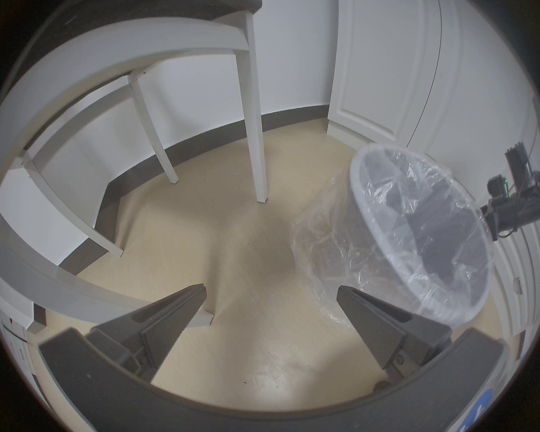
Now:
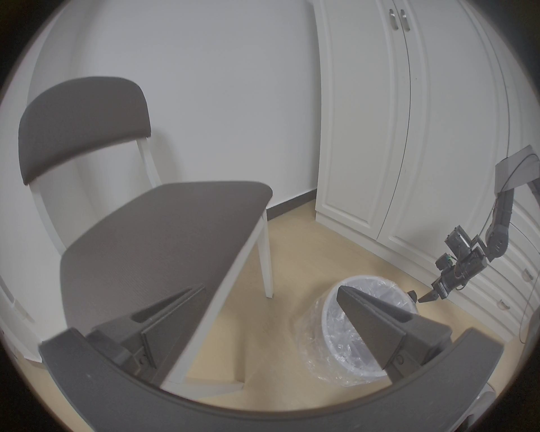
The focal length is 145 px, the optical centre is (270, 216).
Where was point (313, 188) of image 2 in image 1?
[326, 101]
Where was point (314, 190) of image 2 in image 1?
[327, 103]
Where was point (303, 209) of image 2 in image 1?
[313, 123]
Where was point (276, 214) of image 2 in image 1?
[279, 124]
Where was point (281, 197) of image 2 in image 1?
[286, 102]
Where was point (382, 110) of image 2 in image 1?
out of view
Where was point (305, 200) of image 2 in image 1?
[315, 116]
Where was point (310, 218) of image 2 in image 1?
[321, 131]
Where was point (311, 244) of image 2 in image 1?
[319, 153]
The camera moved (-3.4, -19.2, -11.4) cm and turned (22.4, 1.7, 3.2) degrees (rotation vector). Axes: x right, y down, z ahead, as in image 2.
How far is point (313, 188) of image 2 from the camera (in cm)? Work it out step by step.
Same point in image 1: (326, 101)
Lens distortion: too large to triangulate
Depth: about 114.4 cm
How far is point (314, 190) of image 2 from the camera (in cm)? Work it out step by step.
Same point in image 1: (327, 103)
Lens distortion: too large to triangulate
Depth: about 115.5 cm
